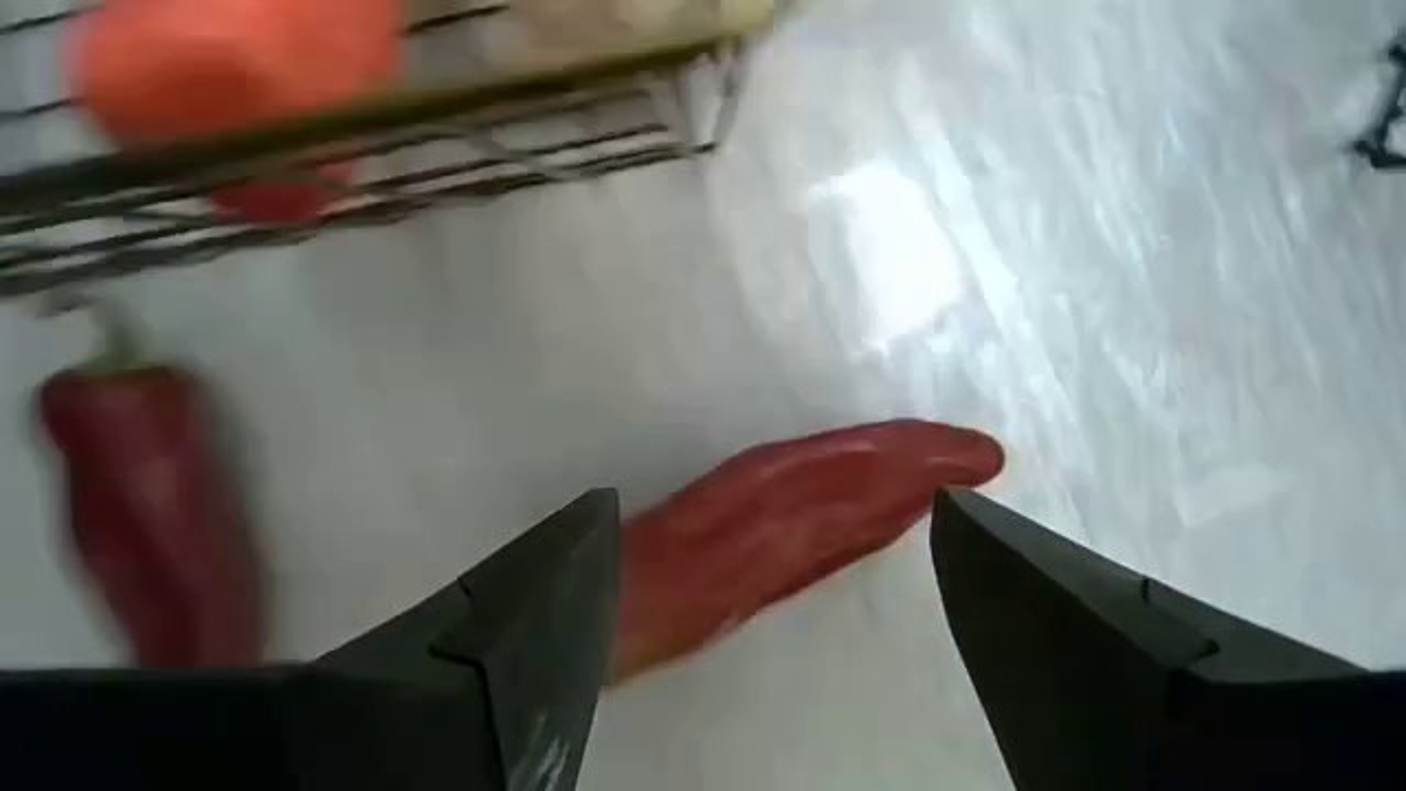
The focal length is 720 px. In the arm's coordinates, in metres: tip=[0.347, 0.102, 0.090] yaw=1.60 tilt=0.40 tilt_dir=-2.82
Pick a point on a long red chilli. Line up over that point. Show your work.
Long red chilli: pixel (813, 510)
Going straight down, the gripper lands at: (785, 482)
Gap right in the image ≈ 0.007 m
Gap up in the image ≈ -0.007 m
Image right, in the arm's axes = (cos(yaw), sin(yaw)) = (cos(1.60), sin(1.60)) = (-0.029, 1.000)
Image up, in the arm's axes = (-sin(yaw), cos(yaw)) = (-1.000, -0.029)
Move = gap right × image right + gap up × image up = 0.007 × (-0.029, 1.000) + (-0.007) × (-1.000, -0.029) = (0.007, 0.007) m
New position = tip + move = (0.347, 0.102) + (0.007, 0.007) = (0.354, 0.109) m
Length of the move = √(0.007² + 0.007²) = 0.010 m
Lined up before the move (within 0.02 m)? 0.010 < 0.02, so yes
